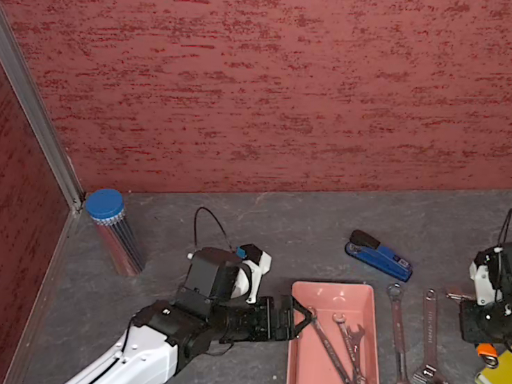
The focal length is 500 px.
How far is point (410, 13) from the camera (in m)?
0.912
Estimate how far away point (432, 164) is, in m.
1.203
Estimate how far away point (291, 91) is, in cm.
103.8
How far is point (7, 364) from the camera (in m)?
0.999
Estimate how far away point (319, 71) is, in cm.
100.0
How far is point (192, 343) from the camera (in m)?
0.603
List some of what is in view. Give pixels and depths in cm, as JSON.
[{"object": "long silver combination wrench", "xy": [401, 383], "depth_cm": 95.0}, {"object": "blue black stapler", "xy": [362, 246], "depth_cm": 110.7}, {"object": "blue capped pencil tube", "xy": [107, 207], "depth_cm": 93.5}]
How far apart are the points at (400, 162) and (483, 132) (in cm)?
19.2
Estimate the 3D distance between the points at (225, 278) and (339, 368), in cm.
37.7
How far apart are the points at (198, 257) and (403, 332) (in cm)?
51.7
